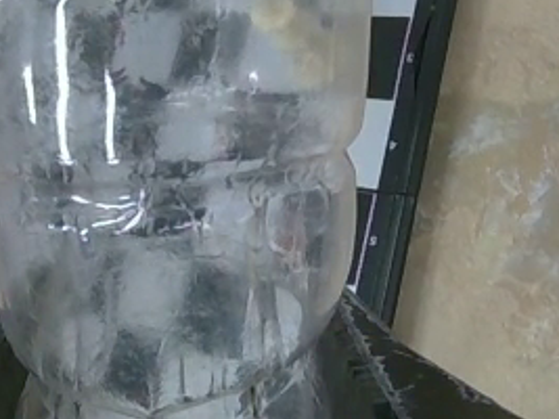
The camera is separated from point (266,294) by 96 mm.
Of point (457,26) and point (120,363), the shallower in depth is point (120,363).
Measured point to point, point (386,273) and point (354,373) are 205 mm apart.
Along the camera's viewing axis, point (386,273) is 300 mm out.
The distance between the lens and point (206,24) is 85 mm.
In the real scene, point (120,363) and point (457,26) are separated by 276 mm, point to point.
